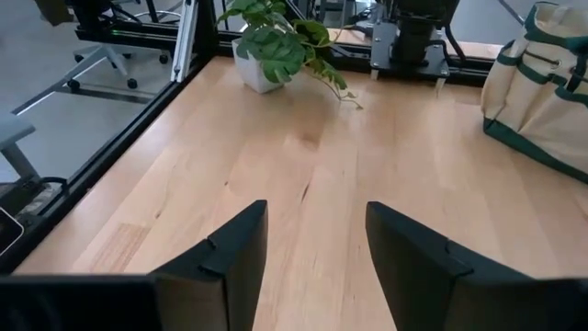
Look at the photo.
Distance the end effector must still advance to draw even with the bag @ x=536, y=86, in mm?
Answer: Something like 241mm.
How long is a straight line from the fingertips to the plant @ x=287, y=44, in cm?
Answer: Looks like 31.5cm.
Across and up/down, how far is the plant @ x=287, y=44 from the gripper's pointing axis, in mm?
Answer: Move the gripper 19mm left and 65mm up.
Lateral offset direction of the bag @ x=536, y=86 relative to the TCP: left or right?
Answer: Should be right.
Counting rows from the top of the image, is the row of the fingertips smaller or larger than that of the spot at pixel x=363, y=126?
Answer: The row number is larger for the fingertips.
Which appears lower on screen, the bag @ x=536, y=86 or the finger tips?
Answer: The finger tips are lower in the photo.
